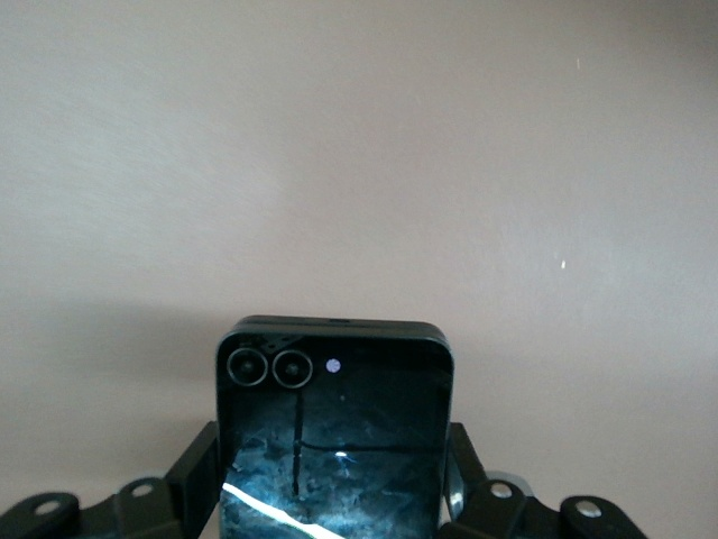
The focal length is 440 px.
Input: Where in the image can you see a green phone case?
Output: No green phone case in view, so I can't say.
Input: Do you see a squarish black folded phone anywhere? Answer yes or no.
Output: yes
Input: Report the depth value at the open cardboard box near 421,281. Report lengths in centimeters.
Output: I don't see the open cardboard box anywhere in the frame.
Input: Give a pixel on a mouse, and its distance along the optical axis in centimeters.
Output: The camera can't see the mouse from here.
